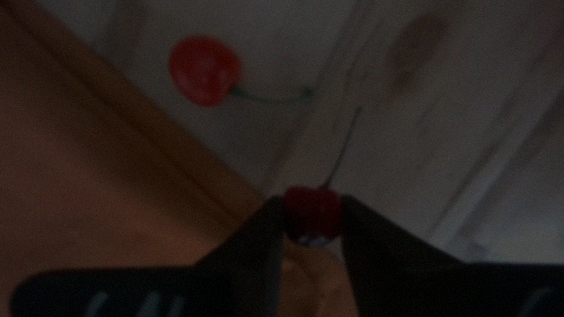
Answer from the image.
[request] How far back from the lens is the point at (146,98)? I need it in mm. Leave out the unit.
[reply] 116
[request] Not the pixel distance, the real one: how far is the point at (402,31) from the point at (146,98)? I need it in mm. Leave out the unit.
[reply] 107
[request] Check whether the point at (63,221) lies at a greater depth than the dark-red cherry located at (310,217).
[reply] yes
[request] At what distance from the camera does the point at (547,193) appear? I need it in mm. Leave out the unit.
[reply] 132
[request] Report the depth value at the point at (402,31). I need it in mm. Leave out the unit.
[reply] 113
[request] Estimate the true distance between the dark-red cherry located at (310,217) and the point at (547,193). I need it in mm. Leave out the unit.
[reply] 120
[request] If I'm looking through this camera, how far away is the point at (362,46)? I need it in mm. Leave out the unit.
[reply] 114
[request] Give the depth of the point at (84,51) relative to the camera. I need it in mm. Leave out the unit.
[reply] 110
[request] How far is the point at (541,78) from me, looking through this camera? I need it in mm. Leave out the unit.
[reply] 120
